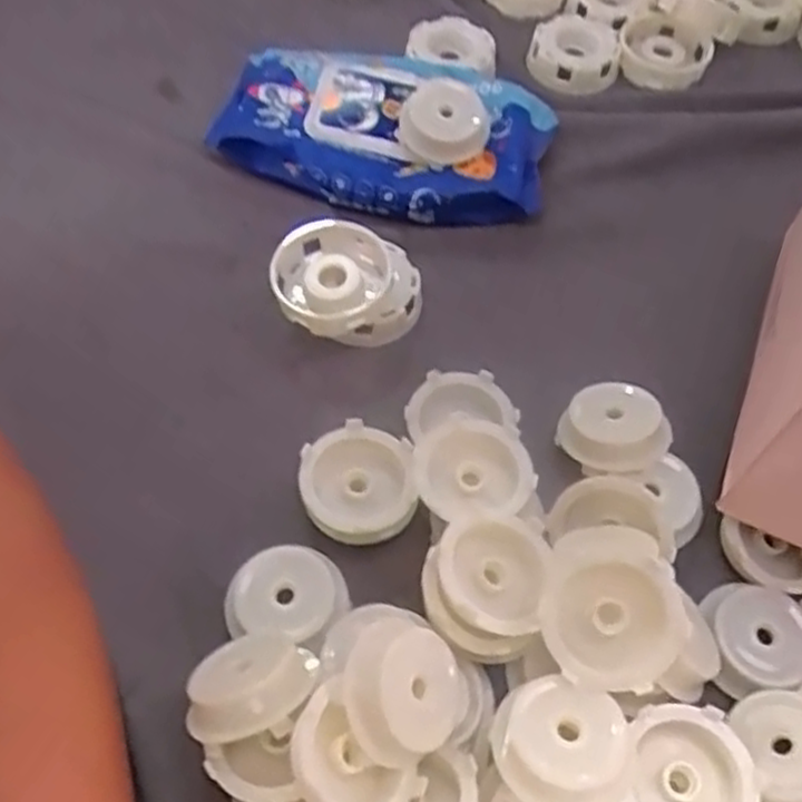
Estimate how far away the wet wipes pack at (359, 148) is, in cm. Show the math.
Opposite edges: (210, 126), (540, 193)
Physical span: about 21.1 cm
Apparent span = sqrt((540 - 210)^2 + (193 - 126)^2) = 337 px
Focal length: about 820 px
Distance = focal length * physical span / apparent span = 820 * 21.1 / 337 = 51.3 cm
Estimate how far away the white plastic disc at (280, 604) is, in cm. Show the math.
Opposite edges: (224, 603), (351, 603)
Physical span: about 5.6 cm
Apparent span = 351 - 224 = 127 px
Distance = focal length * physical span / apparent span = 820 * 5.6 / 127 = 36.2 cm
